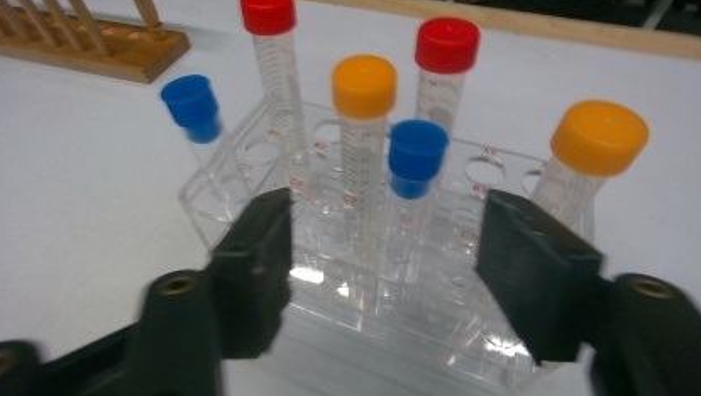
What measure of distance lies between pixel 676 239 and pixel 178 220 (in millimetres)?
299

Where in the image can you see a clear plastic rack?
[237,203]

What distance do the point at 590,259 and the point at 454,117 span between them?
0.087m

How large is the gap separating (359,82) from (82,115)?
0.290m

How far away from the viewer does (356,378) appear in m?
0.171

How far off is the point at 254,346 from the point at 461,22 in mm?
115

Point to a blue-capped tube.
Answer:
[415,158]

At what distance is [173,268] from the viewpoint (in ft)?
0.683

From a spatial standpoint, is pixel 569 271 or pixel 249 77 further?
pixel 249 77

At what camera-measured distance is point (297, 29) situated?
381 mm

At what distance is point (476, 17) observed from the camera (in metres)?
0.430

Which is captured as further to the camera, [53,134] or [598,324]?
[53,134]

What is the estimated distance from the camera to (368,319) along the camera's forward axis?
0.617 feet

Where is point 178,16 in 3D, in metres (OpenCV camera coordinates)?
(-0.191, -0.202, 0.404)

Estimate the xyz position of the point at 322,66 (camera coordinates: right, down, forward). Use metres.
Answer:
(-0.026, -0.120, 0.335)

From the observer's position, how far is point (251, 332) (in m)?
0.074

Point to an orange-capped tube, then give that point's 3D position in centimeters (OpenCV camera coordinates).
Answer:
(364, 87), at (0.4, -3.3, 11.0)

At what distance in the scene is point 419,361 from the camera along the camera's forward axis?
0.175 metres

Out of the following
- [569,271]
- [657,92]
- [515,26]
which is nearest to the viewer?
[569,271]

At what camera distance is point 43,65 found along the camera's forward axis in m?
0.343
